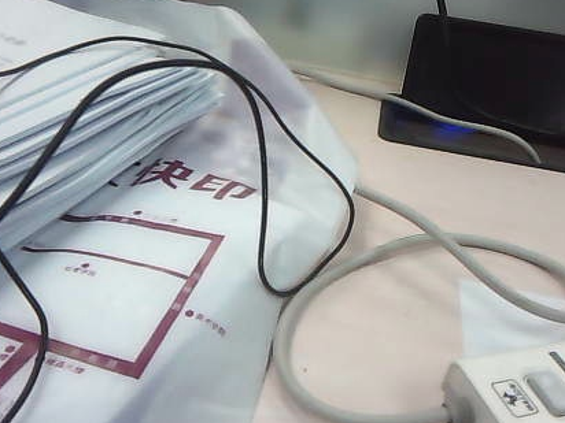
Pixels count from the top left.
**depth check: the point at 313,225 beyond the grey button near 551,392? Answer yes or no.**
Yes

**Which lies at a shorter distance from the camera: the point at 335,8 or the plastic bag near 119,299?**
The plastic bag near 119,299

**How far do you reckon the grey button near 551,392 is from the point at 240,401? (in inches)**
About 5.3 inches

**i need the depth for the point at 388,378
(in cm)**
About 30.9 centimetres

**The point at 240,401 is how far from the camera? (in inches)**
About 11.1 inches

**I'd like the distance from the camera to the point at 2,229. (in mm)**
About 293 millimetres

